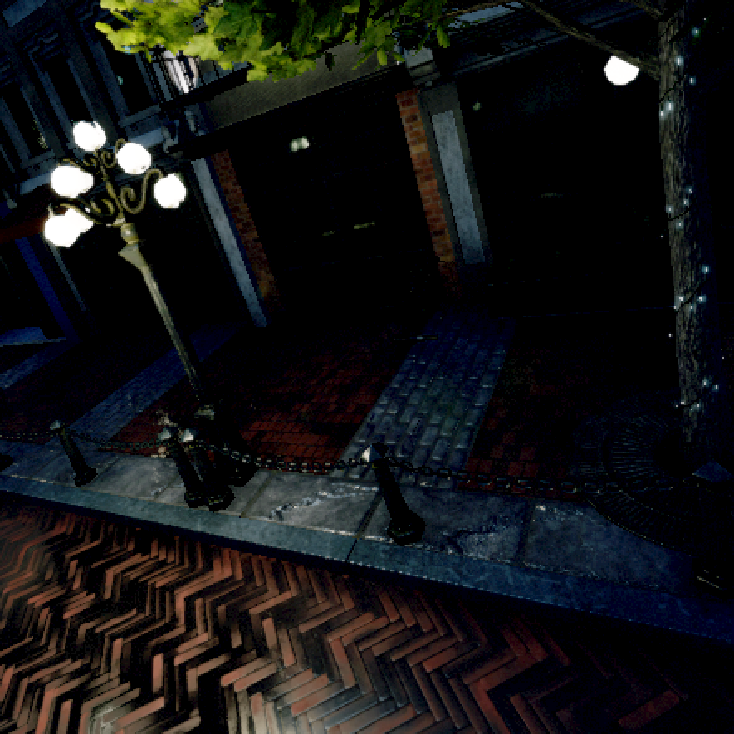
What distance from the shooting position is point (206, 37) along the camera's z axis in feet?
8.15

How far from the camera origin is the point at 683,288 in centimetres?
361

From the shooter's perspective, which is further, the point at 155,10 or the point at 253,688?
the point at 253,688

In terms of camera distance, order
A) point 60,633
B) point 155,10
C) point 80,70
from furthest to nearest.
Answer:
point 80,70 → point 60,633 → point 155,10

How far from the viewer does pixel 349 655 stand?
383 centimetres

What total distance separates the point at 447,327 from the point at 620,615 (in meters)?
4.41

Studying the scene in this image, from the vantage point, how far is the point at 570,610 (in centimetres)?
358

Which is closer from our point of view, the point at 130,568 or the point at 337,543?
the point at 337,543

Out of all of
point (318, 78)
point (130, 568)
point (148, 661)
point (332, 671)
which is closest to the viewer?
point (332, 671)

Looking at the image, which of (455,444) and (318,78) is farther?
(318,78)

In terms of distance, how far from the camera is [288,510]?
16.4ft

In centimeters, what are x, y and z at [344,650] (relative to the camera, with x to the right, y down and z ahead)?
(-18, 190, 387)

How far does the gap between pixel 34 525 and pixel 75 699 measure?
9.22ft

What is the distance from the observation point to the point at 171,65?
7.72 m

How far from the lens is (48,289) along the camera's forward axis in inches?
453

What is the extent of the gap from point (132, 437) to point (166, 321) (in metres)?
3.02

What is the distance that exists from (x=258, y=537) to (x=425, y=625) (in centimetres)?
165

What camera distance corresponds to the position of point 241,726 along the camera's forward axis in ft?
11.8

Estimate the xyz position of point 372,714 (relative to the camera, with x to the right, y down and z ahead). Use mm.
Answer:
(5, 2064, 3470)

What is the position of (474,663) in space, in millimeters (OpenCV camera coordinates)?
(630, 1801, 3591)

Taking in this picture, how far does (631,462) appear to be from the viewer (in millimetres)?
4458

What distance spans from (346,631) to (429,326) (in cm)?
446

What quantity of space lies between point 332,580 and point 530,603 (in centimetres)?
149
